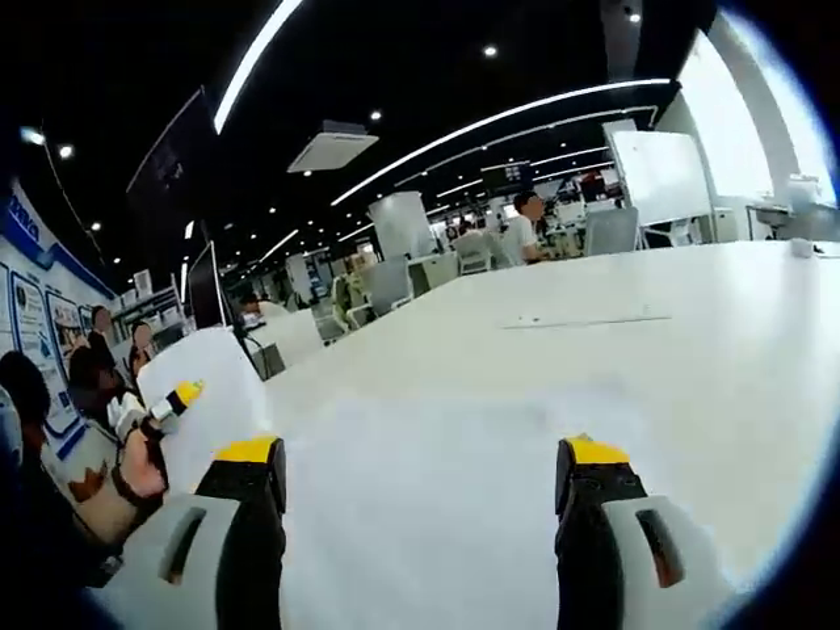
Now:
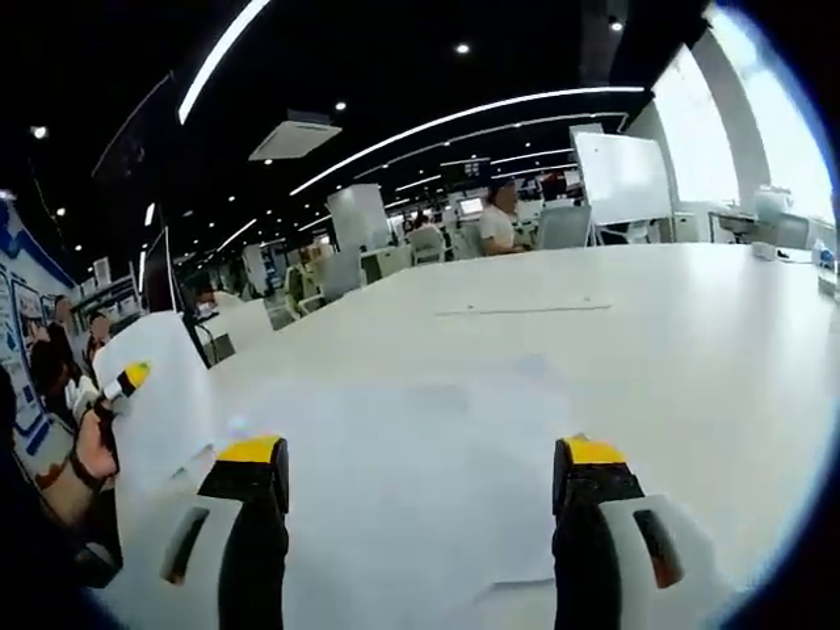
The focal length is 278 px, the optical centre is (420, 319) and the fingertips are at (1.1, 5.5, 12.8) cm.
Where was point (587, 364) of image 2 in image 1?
[649, 381]
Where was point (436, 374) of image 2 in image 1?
[503, 396]
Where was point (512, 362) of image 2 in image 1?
[577, 380]
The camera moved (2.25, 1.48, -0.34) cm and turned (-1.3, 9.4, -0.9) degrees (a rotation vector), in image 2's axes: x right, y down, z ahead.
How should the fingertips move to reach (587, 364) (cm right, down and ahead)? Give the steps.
In image 1: (649, 381)
Lens distortion: too large to triangulate
Estimated depth ~ 23.1 cm
Right of the camera ~ 16.2 cm
Down from the camera ~ 4.3 cm
Offset = (right, down, depth) - fingertips = (16.2, 4.3, 23.1) - (1.1, 5.5, 12.8) = (15.1, -1.2, 10.3) cm
Would the fingertips close on that exact spot? no
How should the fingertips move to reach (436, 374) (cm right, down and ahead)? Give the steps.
In image 1: (503, 396)
Lens distortion: too large to triangulate
Estimated depth ~ 29.3 cm
Right of the camera = (x - centre x) * depth / focal length = (436 - 420) * 29.3 / 278 = 1.7 cm
Down from the camera = (y - centre y) * depth / focal length = (374 - 319) * 29.3 / 278 = 5.8 cm
Offset = (right, down, depth) - fingertips = (1.7, 5.8, 29.3) - (1.1, 5.5, 12.8) = (0.6, 0.3, 16.5) cm
Would the fingertips close on that exact spot? no
